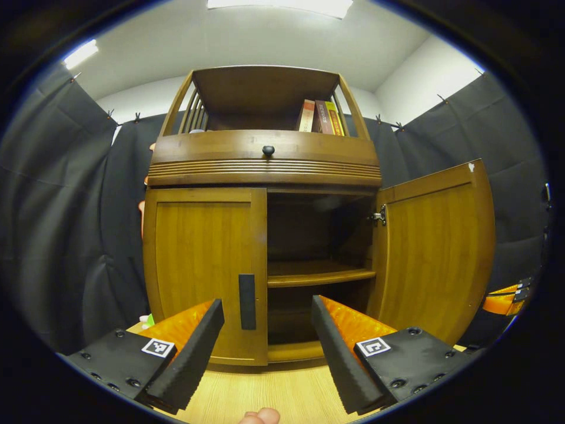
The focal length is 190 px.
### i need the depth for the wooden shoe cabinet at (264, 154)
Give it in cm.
I'd estimate 39.7cm.

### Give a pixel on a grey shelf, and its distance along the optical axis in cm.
I can't answer that: there isn't a grey shelf in the photo.

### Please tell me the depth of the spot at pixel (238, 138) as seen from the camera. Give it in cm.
About 39.9cm from the camera.

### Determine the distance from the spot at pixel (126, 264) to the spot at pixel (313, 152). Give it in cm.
I'd say 112.6cm.

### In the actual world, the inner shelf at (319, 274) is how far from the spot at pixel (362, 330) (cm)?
They're about 37.4cm apart.

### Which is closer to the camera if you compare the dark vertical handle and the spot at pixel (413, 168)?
The dark vertical handle is closer.

